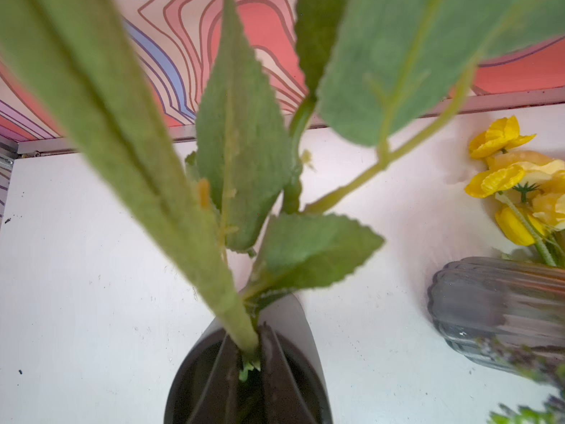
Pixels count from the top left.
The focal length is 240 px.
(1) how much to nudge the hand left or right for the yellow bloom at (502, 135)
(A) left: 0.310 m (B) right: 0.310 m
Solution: B
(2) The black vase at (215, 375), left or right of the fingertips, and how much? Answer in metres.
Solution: left: 0.010 m
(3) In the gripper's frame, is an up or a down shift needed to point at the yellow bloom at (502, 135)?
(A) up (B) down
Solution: A
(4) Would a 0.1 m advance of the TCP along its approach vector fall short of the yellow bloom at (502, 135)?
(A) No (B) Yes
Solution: B
